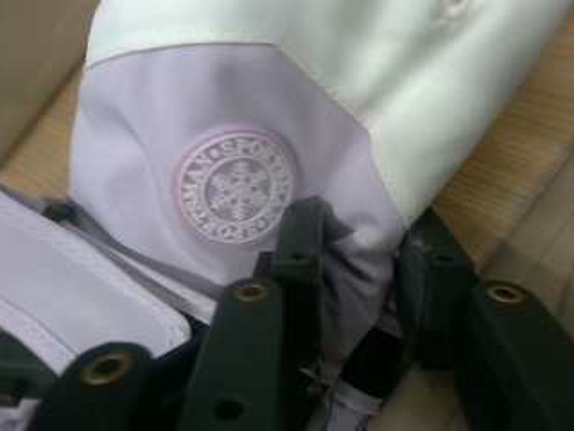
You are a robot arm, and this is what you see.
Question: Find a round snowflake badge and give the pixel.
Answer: [237, 184]

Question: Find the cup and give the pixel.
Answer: No cup visible

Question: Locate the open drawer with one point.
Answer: Not in the image

